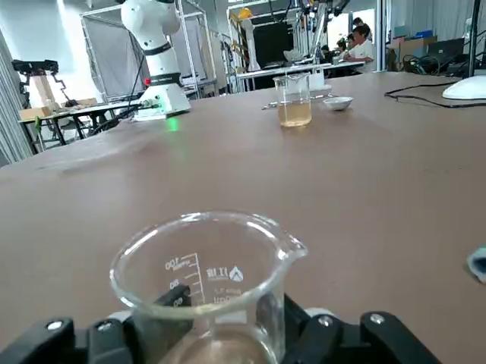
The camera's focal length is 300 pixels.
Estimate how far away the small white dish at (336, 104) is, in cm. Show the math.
Physical size ≈ 5.9 cm
Edges: (324, 103), (350, 103)
Apparent size = 350 - 324 = 26 px
Distance from the camera = focal length · physical size / apparent size = 300 · 5.9 / 26 = 68.1 cm
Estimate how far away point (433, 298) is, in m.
0.157
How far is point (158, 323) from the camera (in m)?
0.098
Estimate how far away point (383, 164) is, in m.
0.348
